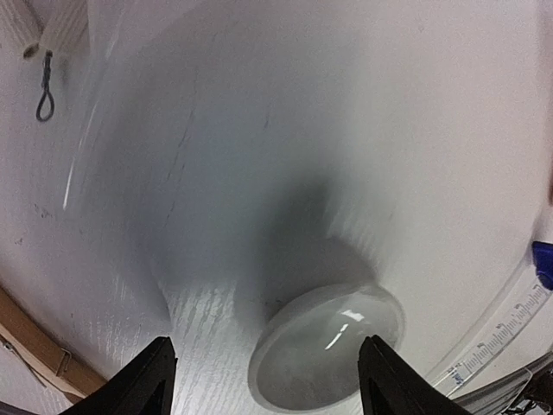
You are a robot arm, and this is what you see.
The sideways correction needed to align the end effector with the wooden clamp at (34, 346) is 3.6 inches to the left.
